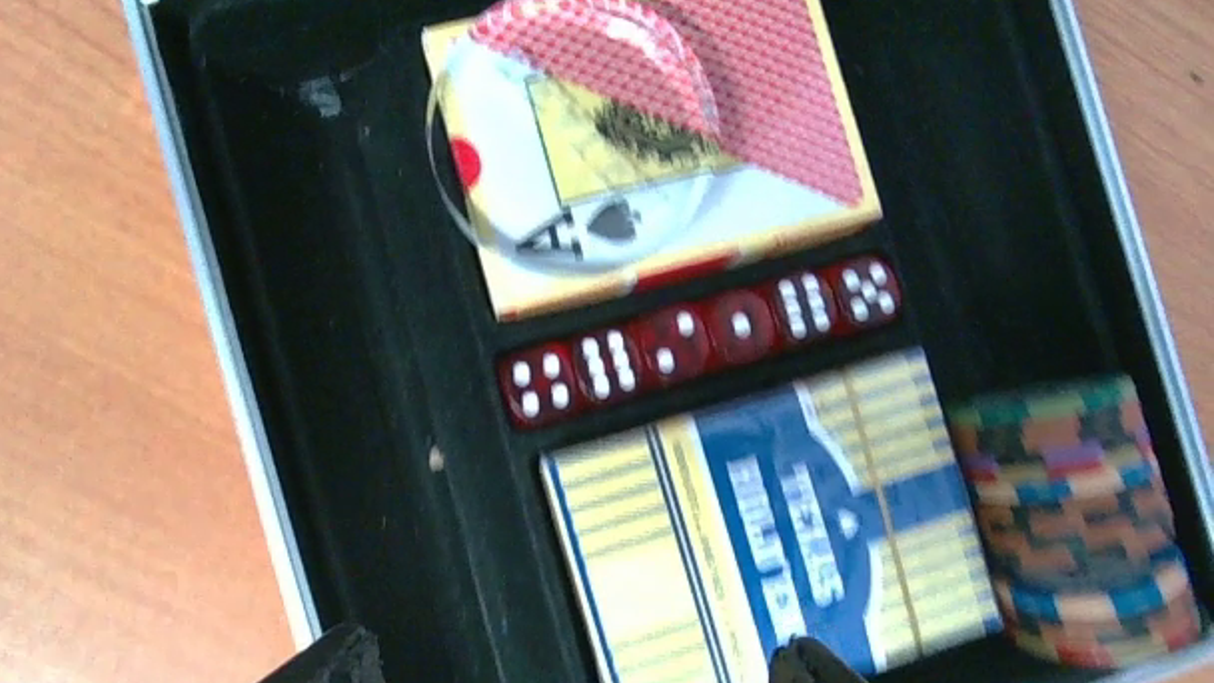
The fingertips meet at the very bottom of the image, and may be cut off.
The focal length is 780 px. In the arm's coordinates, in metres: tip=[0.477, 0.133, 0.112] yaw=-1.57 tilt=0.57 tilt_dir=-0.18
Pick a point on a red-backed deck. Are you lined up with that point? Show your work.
Red-backed deck: at (775, 62)
Spot straight below the gripper: (546, 572)
Offset right in the image ≈ 0.051 m
Offset up in the image ≈ 0.114 m
Image right, in the arm's axes = (cos(yaw), sin(yaw)) = (cos(-1.57), sin(-1.57)) = (0.001, -1.000)
Image up, in the arm's axes = (-sin(yaw), cos(yaw)) = (1.000, 0.001)
Move = offset right * image right + offset up * image up = 0.051 * (0.001, -1.000) + 0.114 * (1.000, 0.001) = (0.114, -0.051) m
Target = tip + move = (0.477, 0.133) + (0.114, -0.051) = (0.591, 0.082) m
Distance to move = sqrt(0.114^2 + (-0.051)^2) = 0.125 m
Lined up (within 0.02 m)? 0.125 >= 0.02, so no
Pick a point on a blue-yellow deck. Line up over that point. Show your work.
Blue-yellow deck: at (785, 532)
Spot straight below the gripper: (546, 572)
Offset right in the image ≈ 0.051 m
Offset up in the image ≈ 0.009 m
Image right, in the arm's axes = (cos(yaw), sin(yaw)) = (cos(-1.57), sin(-1.57)) = (0.001, -1.000)
Image up, in the arm's axes = (-sin(yaw), cos(yaw)) = (1.000, 0.001)
Move = offset right * image right + offset up * image up = 0.051 * (0.001, -1.000) + 0.009 * (1.000, 0.001) = (0.009, -0.051) m
Target = tip + move = (0.477, 0.133) + (0.009, -0.051) = (0.486, 0.082) m
Distance to move = sqrt(0.009^2 + (-0.051)^2) = 0.052 m
Lined up already (within 0.02 m)? 0.052 >= 0.02, so no
